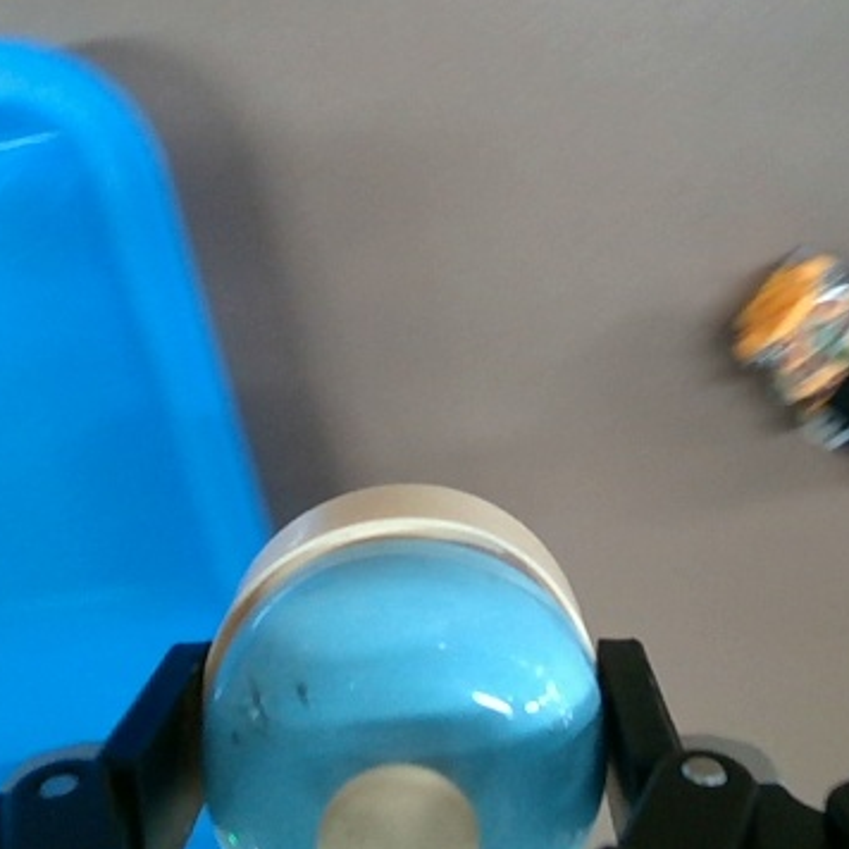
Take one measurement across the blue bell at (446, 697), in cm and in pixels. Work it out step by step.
Real size ≈ 5.6 cm
Edges: (203, 697), (602, 697)
Size in the image = 602 - 203 = 399 px
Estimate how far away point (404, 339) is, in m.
0.27
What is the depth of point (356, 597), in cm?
12.5
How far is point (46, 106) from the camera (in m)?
0.21
